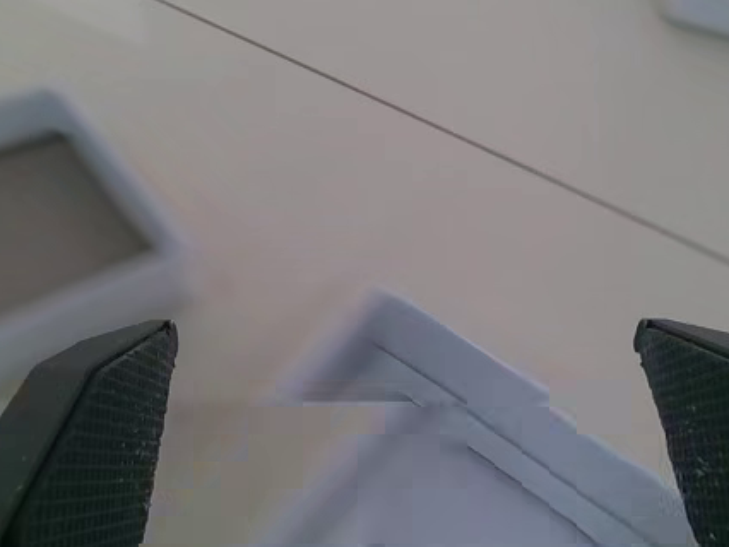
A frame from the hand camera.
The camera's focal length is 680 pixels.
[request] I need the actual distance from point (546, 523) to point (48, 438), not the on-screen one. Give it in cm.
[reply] 14.9 centimeters
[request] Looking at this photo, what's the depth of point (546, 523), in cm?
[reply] 17.8 centimeters
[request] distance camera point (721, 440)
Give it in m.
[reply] 0.081 meters
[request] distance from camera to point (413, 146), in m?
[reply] 0.285 meters
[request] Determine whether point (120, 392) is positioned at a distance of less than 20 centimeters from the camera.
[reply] yes
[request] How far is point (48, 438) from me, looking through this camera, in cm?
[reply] 6.3 centimeters
